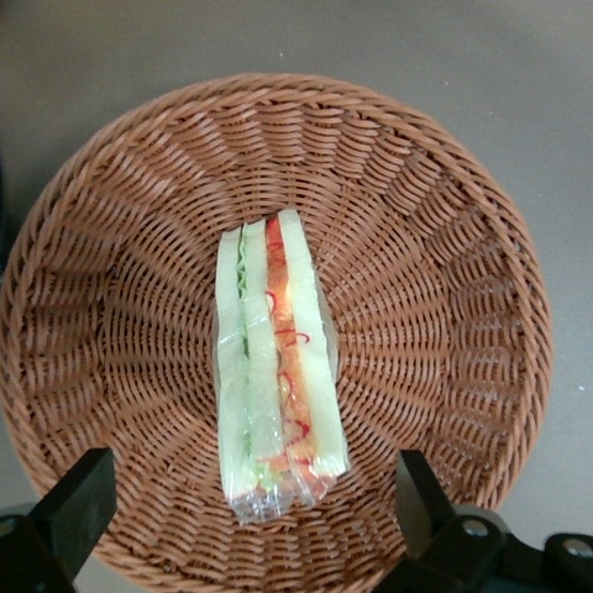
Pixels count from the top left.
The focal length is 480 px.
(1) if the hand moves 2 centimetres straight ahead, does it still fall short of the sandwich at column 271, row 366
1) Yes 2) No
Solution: 1
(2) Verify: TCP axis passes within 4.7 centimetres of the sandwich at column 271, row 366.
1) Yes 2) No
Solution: 1
